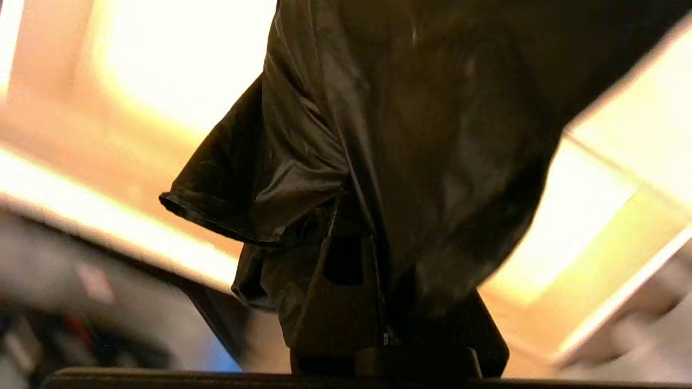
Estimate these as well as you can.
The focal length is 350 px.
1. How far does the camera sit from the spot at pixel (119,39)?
Looks like 287 mm.
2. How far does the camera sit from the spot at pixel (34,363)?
Looks like 433 mm.
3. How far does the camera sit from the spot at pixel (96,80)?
Looks like 297 mm.
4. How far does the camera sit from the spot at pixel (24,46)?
Looks like 252 mm.
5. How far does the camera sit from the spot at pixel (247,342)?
Looks like 506 mm.
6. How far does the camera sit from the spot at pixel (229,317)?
Looks like 493 mm.
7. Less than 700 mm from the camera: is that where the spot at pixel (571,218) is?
yep
